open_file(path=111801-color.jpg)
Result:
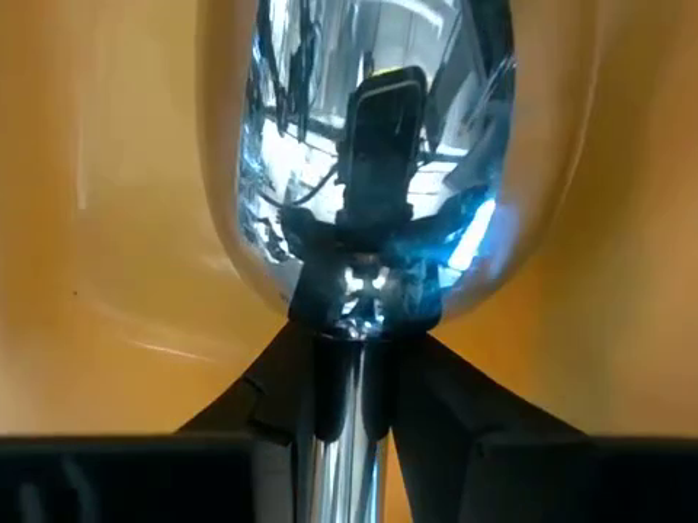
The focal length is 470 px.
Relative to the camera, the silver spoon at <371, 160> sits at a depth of 7 cm.
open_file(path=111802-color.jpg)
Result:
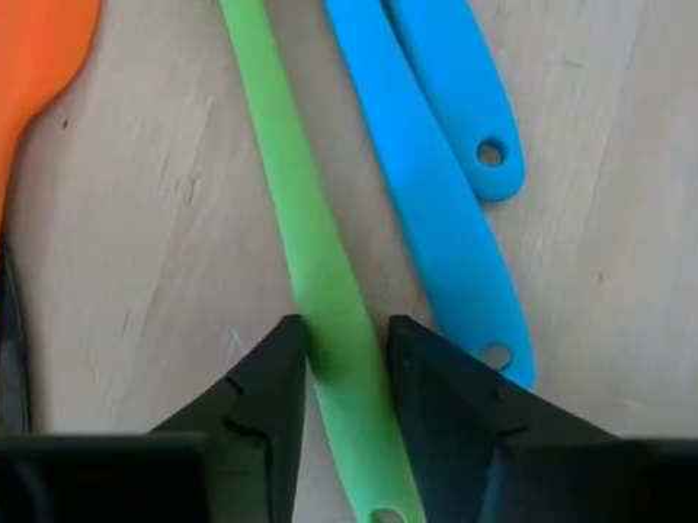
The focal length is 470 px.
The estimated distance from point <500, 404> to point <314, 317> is 5 cm.
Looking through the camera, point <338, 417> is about 11 cm away.
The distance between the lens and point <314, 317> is 11 cm.
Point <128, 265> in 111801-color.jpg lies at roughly 14 cm from the camera.
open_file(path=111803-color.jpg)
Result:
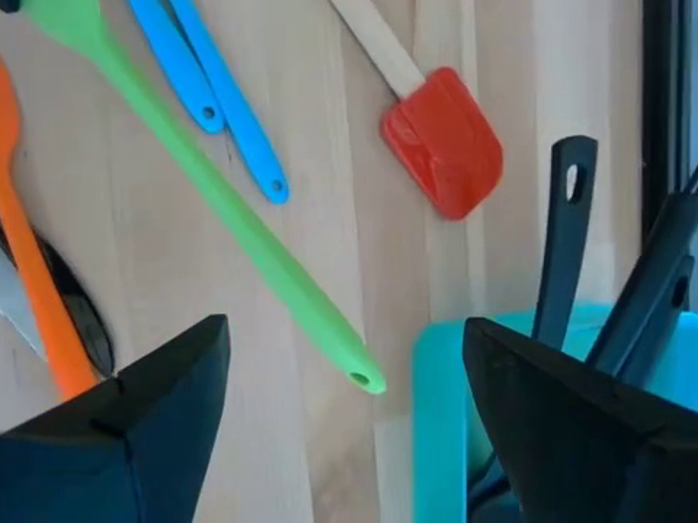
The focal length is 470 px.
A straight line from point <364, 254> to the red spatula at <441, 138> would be 9 cm long.
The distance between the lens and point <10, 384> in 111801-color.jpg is 11 cm.
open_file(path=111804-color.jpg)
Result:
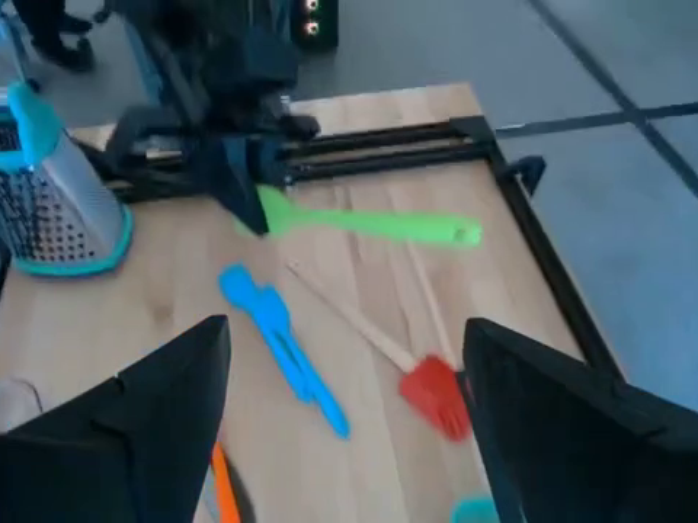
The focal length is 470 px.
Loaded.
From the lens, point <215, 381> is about 9 cm away.
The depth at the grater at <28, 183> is 49 cm.
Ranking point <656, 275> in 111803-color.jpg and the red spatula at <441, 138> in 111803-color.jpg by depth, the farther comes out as the red spatula at <441, 138> in 111803-color.jpg.
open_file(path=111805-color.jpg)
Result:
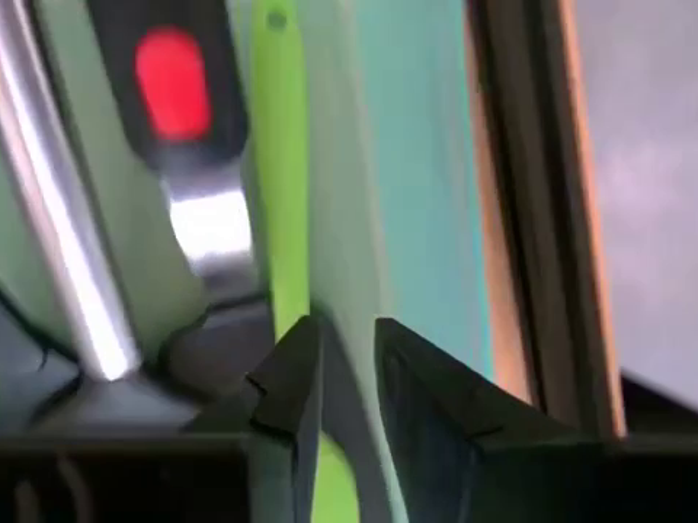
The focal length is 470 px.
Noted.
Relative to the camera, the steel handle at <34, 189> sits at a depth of 10 cm.
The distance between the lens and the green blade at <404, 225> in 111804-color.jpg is 68 cm.
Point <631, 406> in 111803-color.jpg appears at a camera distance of 7 cm.
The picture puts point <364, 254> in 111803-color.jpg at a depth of 30 cm.
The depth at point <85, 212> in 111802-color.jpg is 11 cm.
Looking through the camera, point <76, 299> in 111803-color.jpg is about 24 cm away.
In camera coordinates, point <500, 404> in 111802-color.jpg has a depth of 7 cm.
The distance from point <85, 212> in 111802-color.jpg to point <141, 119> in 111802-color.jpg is 3 cm.
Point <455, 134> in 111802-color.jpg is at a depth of 12 cm.
